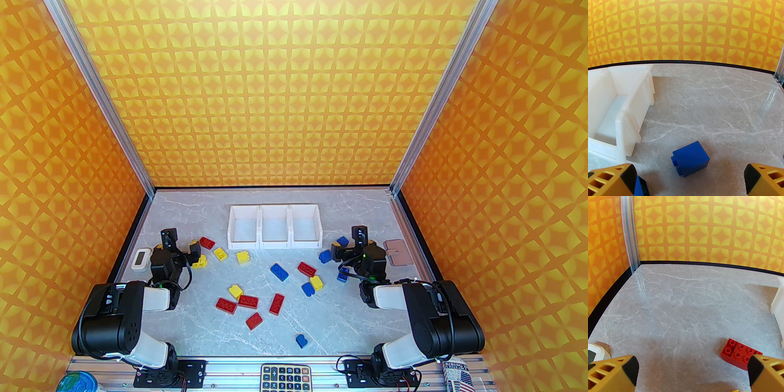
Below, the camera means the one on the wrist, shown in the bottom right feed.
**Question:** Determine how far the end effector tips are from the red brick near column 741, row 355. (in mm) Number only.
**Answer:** 117

